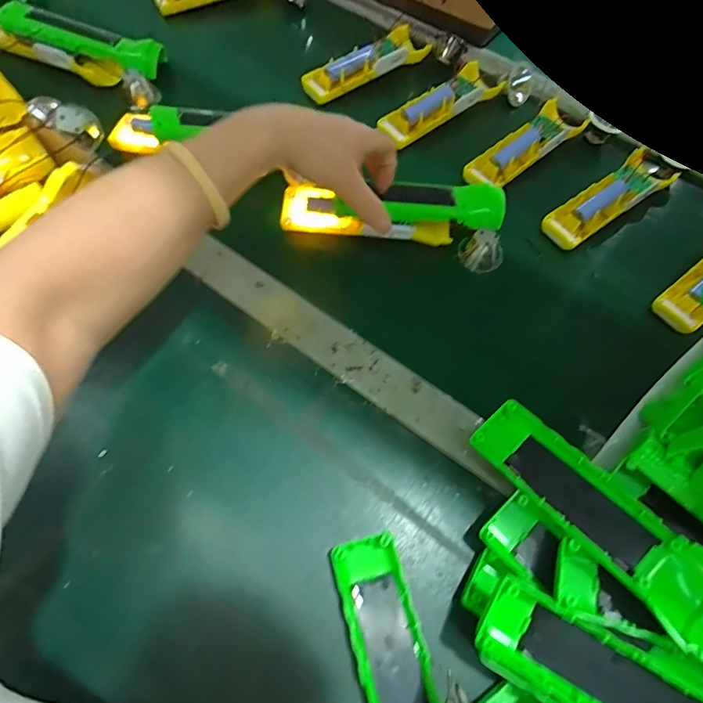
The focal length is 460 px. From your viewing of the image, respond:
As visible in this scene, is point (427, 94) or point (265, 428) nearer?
point (265, 428)

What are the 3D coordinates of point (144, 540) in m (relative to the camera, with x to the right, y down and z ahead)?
(-0.145, 0.133, 0.319)

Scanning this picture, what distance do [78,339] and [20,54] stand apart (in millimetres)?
459

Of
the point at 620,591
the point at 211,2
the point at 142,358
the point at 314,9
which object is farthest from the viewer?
the point at 314,9

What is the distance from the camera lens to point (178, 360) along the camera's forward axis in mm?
373

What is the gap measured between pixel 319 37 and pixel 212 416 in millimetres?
700

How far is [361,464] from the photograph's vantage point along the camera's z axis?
0.34 metres

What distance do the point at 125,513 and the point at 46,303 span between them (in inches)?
6.27

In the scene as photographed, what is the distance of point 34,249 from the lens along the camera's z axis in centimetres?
25.0

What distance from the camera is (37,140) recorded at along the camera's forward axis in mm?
388

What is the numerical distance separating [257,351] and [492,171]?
311mm

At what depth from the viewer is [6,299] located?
0.796 ft

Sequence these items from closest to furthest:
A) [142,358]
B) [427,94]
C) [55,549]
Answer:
[55,549] < [142,358] < [427,94]

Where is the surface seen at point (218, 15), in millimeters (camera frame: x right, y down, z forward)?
(-177, -449, 607)

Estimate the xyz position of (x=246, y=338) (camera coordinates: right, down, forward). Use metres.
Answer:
(-0.089, -0.011, 0.387)

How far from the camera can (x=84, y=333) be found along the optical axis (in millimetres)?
270

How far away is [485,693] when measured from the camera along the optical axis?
0.936 feet

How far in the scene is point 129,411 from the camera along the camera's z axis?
352 mm

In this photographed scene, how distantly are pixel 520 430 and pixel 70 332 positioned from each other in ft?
0.95

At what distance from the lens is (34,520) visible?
12.15 inches

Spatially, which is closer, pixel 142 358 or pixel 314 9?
pixel 142 358

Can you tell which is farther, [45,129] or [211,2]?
[211,2]

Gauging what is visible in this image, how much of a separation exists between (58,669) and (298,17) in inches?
29.70
